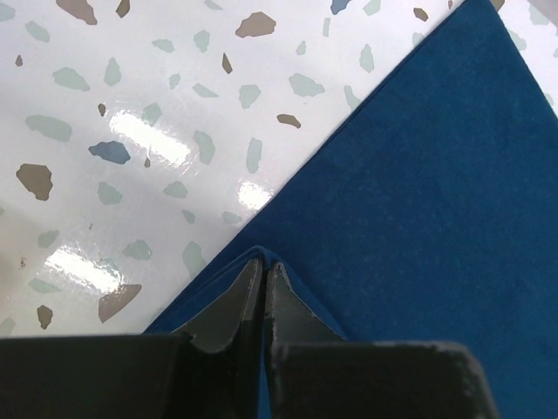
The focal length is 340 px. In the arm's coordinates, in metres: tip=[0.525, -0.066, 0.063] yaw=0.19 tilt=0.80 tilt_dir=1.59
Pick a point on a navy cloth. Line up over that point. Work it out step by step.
Navy cloth: at (413, 231)
Spot straight below the gripper: (254, 251)
Offset right in the picture ~ 0.099 m
Offset up in the picture ~ 0.010 m
Picture right, in the arm's axes = (cos(yaw), sin(yaw)) = (cos(0.19), sin(0.19)) = (0.982, 0.189)
Picture up, in the arm's axes = (-sin(yaw), cos(yaw)) = (-0.189, 0.982)
Move = offset right * picture right + offset up * picture up = 0.099 * (0.982, 0.189) + 0.010 * (-0.189, 0.982) = (0.095, 0.029) m
New position = tip + move = (0.525, -0.066) + (0.095, 0.029) = (0.620, -0.037) m
Distance to move = sqrt(0.095**2 + 0.029**2) = 0.099 m
Lined up to begin with (within 0.02 m)? 0.099 >= 0.02, so no
